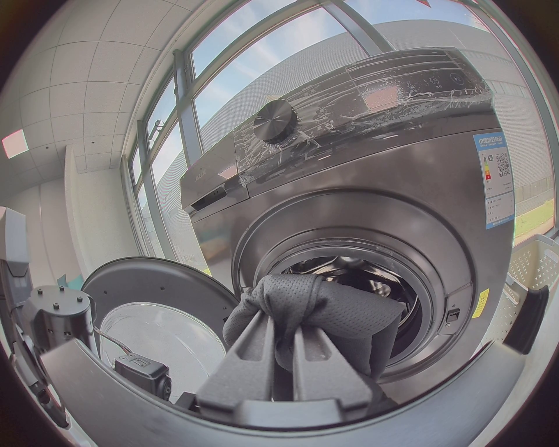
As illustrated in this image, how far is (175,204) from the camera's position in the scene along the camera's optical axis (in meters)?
1.626

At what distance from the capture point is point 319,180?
176mm

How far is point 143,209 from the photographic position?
2382 millimetres

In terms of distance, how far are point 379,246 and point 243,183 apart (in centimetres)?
21.0

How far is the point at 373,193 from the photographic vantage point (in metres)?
0.152

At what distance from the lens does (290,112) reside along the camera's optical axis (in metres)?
0.158

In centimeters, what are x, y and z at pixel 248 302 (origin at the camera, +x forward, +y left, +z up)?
(7.9, 1.7, -4.5)

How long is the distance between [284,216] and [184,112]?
1.614 metres

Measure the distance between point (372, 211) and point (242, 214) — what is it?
7.59 inches

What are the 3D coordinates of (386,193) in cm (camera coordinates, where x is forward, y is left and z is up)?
(14.5, -11.9, 3.3)

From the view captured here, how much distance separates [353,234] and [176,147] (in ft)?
6.480

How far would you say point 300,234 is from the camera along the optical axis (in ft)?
0.710

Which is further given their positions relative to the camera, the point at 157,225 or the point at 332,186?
the point at 157,225

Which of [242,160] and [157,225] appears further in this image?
[157,225]

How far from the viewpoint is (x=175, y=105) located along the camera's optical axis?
1211 millimetres

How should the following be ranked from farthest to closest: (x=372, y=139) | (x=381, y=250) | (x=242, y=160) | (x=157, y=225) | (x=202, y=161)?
(x=157, y=225) → (x=202, y=161) → (x=242, y=160) → (x=381, y=250) → (x=372, y=139)

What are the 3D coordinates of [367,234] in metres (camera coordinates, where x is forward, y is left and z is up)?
(0.172, -0.110, -0.014)

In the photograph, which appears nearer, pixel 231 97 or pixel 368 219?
pixel 368 219

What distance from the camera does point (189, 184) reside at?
0.993 ft

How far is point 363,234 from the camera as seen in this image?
6.90 inches

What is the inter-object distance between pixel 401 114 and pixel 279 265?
10.30 inches

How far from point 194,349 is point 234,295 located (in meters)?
0.139

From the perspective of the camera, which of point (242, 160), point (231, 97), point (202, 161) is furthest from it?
point (231, 97)
